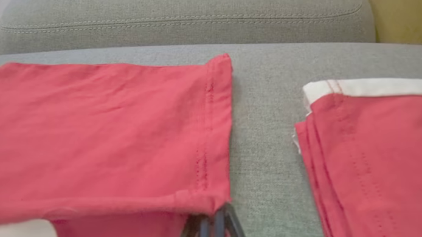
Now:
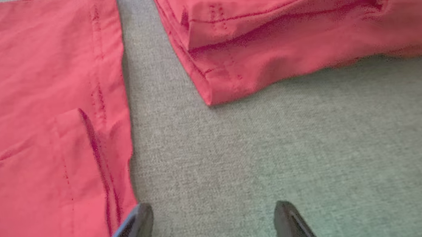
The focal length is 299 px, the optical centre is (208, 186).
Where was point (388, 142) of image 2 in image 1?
out of view
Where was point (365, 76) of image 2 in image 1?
out of view
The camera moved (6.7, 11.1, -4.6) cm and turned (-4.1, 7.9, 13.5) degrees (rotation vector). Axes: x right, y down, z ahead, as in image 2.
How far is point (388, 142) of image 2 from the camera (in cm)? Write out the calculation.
Match in image 1: out of view, so can't triangulate
Depth ≈ 13.3 cm
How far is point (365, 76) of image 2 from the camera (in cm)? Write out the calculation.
Match in image 1: out of view, so can't triangulate
Depth ≈ 15.2 cm
